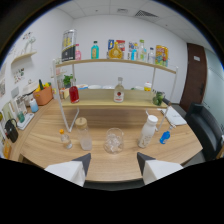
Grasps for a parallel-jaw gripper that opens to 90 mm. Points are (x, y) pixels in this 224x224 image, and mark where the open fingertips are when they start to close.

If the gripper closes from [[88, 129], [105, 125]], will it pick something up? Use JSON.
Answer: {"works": false, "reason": "finger_hits_object"}

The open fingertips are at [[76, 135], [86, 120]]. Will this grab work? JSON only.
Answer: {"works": true}

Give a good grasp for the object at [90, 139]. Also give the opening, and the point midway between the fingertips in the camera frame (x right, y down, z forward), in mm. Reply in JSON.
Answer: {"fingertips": [[74, 130], [90, 126]], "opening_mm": 59, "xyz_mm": [-100, 54, 281]}

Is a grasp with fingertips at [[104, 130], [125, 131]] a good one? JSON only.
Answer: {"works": false, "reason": "slips"}

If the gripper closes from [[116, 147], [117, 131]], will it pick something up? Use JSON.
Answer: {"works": false, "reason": "blocked"}

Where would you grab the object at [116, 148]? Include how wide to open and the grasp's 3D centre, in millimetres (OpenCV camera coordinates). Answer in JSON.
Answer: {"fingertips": [[102, 139], [125, 141]], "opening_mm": 90, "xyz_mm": [9, 111, 328]}

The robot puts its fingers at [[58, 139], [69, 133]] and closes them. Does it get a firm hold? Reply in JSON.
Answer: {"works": true}

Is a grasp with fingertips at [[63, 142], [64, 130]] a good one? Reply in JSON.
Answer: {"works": true}

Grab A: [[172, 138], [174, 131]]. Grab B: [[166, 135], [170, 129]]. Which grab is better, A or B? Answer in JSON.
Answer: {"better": "B", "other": "misses"}

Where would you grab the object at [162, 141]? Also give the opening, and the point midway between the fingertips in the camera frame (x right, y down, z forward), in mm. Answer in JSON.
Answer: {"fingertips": [[167, 127], [170, 136]], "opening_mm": 59, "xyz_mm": [263, 90, 336]}

